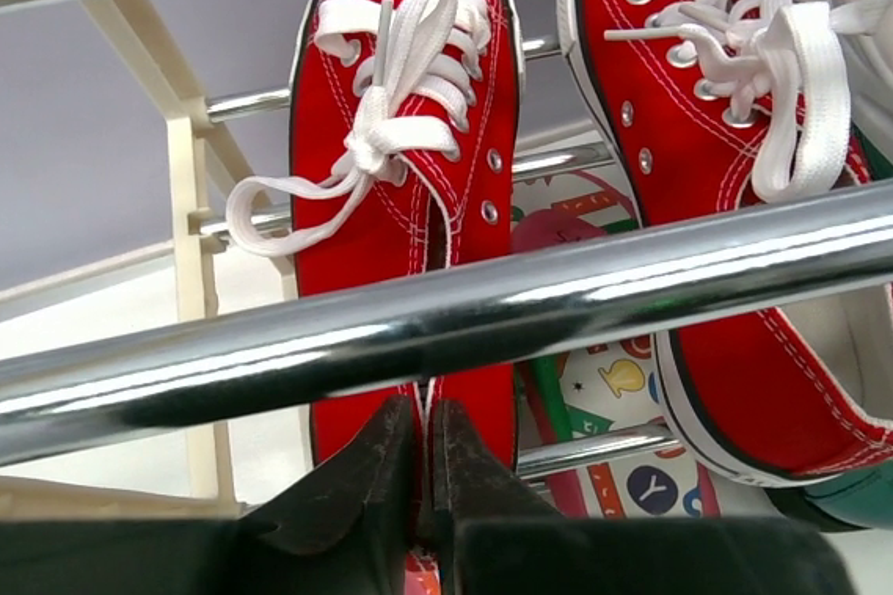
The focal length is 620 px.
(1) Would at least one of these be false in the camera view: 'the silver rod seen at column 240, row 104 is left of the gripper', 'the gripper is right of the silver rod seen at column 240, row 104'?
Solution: no
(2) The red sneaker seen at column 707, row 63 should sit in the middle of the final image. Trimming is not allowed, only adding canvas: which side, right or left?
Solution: right
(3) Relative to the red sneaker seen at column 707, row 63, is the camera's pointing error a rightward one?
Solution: no
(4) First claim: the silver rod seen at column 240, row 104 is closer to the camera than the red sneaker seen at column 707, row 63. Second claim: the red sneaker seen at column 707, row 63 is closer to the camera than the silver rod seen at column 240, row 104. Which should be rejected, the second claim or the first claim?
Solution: the first claim
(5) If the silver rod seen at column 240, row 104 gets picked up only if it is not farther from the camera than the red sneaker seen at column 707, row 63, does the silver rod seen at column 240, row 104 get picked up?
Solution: no
